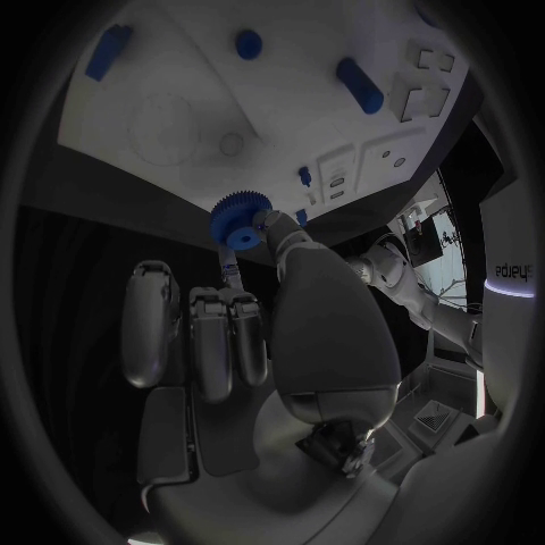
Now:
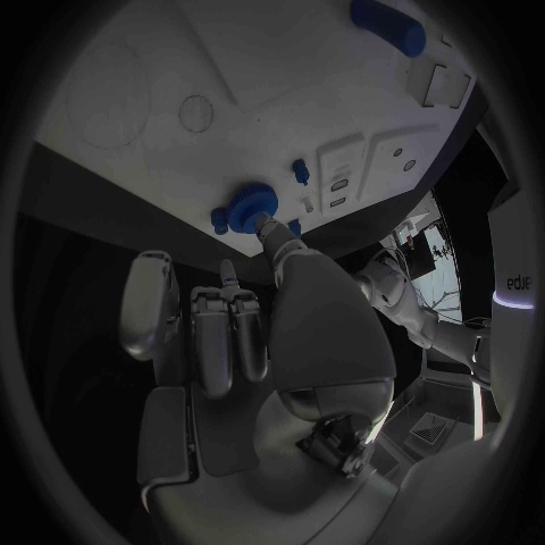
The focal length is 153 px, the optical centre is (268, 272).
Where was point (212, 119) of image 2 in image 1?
[242, 147]
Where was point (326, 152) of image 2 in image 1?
[324, 161]
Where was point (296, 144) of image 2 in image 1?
[301, 157]
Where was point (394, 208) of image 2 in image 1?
[393, 196]
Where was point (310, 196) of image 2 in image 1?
[313, 192]
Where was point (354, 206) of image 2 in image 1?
[352, 196]
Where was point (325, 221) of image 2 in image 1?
[328, 210]
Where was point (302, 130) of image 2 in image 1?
[305, 148]
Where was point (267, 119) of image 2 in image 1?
[279, 145]
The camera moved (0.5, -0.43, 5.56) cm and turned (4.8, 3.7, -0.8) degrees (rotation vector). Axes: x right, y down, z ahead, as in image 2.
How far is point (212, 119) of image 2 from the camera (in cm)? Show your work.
Match in image 1: (242, 147)
Lens distortion: too large to triangulate
Depth ≈ 7.9 cm
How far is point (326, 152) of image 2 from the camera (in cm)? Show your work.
Match in image 1: (324, 161)
Lens distortion: too large to triangulate
Depth ≈ 12.4 cm
